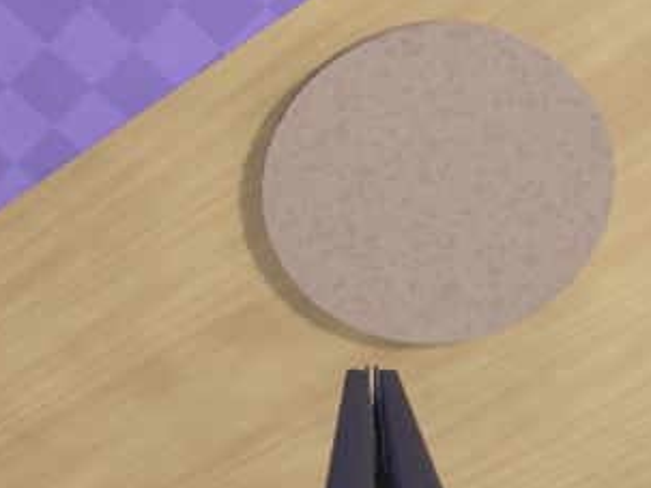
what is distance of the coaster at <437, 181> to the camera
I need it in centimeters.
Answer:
26
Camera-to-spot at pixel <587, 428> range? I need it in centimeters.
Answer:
30
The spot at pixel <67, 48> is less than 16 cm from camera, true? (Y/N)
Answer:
N.
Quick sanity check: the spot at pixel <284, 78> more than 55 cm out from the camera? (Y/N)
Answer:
N.
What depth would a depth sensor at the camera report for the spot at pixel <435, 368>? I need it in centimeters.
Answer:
29
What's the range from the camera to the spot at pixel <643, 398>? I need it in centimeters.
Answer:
29
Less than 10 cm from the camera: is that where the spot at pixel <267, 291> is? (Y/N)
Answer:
N.
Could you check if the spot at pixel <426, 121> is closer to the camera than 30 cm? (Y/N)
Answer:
Y.
